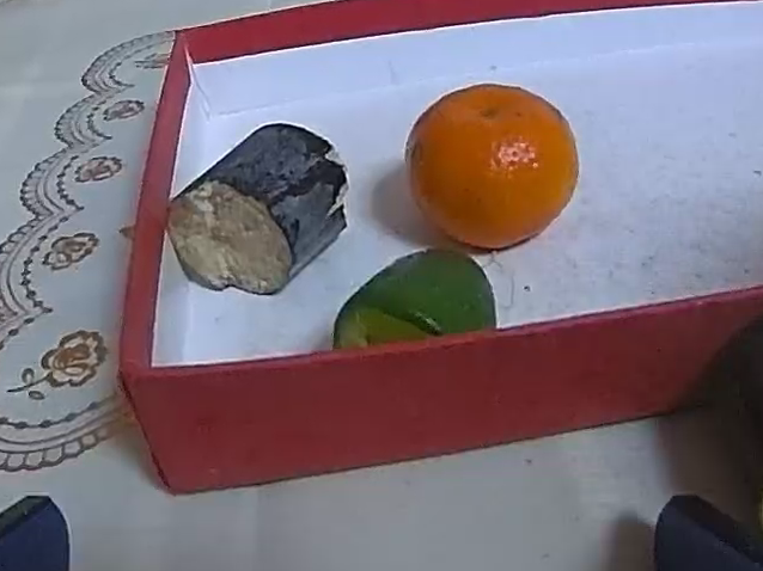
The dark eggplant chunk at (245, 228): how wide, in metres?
0.032m
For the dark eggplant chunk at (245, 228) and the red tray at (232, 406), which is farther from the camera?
The dark eggplant chunk
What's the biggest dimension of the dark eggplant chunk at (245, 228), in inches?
1.9in
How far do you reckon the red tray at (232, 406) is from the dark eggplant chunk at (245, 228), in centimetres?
6.2cm
